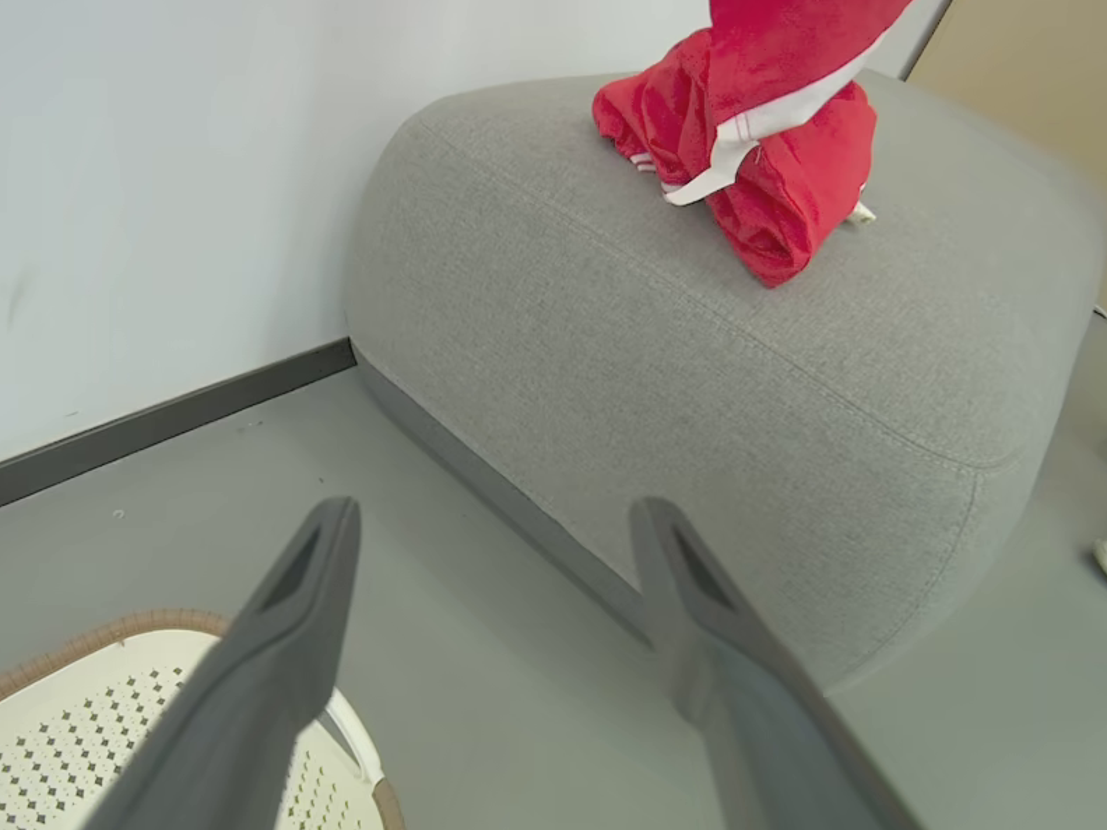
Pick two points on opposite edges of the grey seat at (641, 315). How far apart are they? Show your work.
True size ≈ 54.0 cm
Opposite edges: (358, 226), (1046, 443)
Size in pixels = √((1046 − 358)² + (443 − 226)²) = 721 px
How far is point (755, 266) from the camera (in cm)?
42.9
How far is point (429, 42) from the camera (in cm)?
59.4
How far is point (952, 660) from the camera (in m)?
0.73
